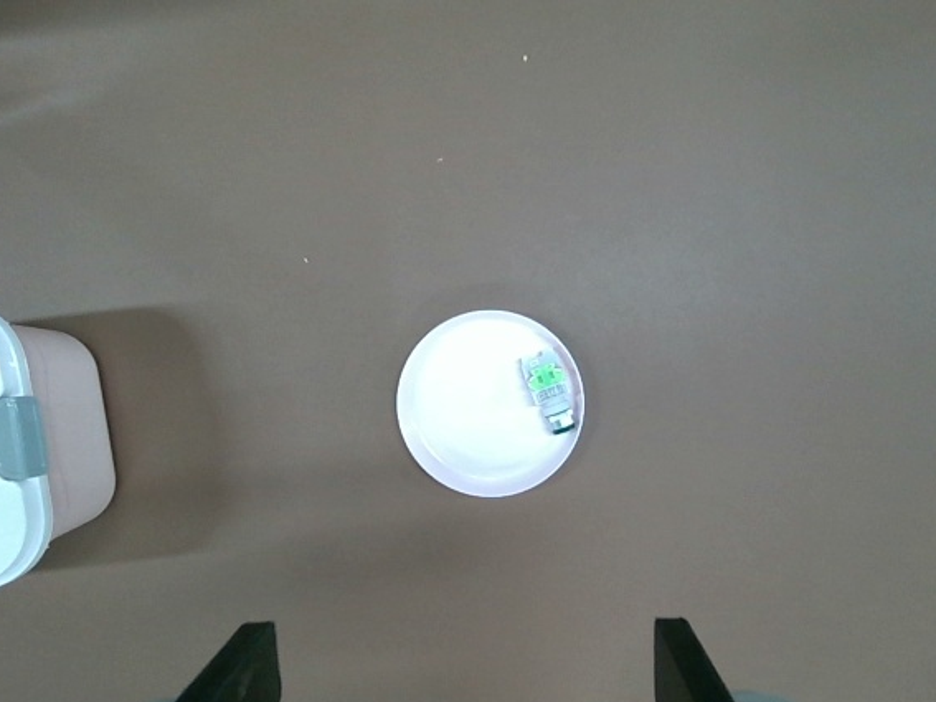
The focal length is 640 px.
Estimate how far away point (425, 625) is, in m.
0.665
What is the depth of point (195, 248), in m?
0.641
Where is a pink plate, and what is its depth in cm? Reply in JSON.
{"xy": [463, 413], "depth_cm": 64.3}
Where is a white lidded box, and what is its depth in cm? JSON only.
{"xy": [18, 446], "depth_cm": 49.6}
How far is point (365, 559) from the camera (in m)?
0.661
